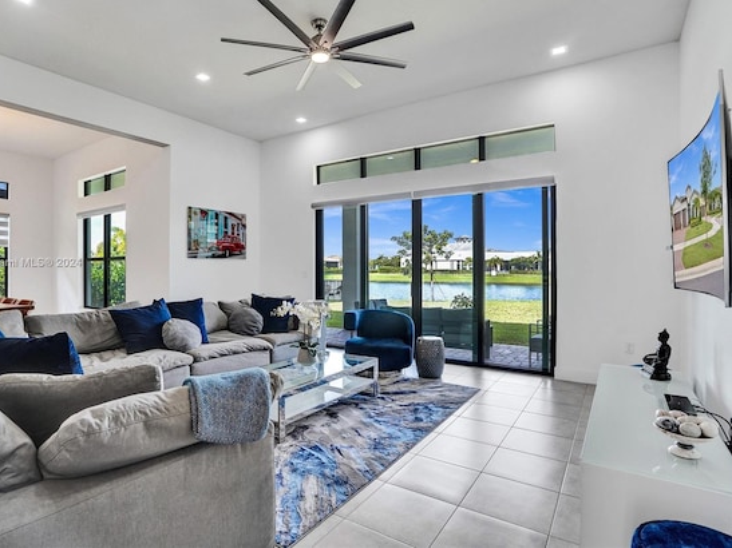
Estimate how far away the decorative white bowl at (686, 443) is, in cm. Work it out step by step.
Edge pixels: (654, 426), (712, 440)
True size ≈ 24.3 cm
Size in the image = √((712 − 654)² + (440 − 426)²) = 60 px
Focal length ≈ 410 px
Distance from the camera = focal length × true size ÷ size in the image = 410 × 24.3 ÷ 60 = 166.1 cm
